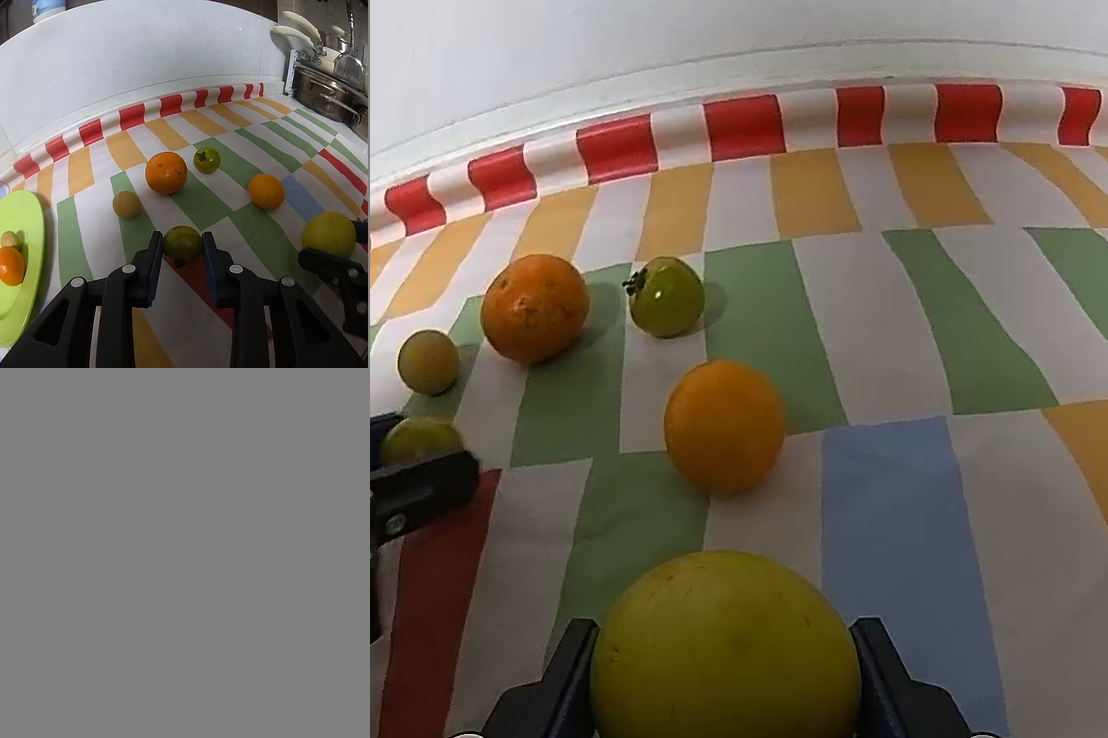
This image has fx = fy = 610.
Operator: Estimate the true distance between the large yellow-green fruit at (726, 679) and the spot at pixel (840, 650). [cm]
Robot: Approximately 2.1 centimetres.
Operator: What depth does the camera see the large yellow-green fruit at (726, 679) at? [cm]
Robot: Approximately 8.2 centimetres.
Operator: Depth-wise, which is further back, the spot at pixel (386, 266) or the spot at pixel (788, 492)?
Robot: The spot at pixel (386, 266).
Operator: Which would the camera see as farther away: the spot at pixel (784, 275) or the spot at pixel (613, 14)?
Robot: The spot at pixel (613, 14).
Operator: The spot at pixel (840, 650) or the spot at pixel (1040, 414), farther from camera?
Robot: The spot at pixel (1040, 414).
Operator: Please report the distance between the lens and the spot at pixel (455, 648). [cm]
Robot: Approximately 13.7 centimetres.
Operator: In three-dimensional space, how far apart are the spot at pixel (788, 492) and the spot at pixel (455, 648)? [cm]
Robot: Approximately 10.1 centimetres.
